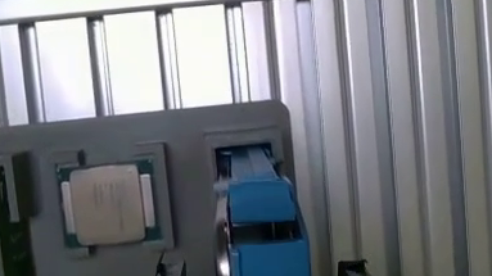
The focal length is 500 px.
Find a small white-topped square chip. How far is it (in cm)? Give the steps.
Pixel: (107, 212)
Opposite edges: (101, 166), (109, 243)
Size in pixels = √((109 - 101)² + (243 - 166)²) = 77 px
True size ≈ 4.3 cm
Distance = focal length · true size / size in pixels = 500 · 4.3 / 77 = 27.9 cm
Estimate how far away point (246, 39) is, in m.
0.286
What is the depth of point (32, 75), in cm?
29.0
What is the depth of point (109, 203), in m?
0.269
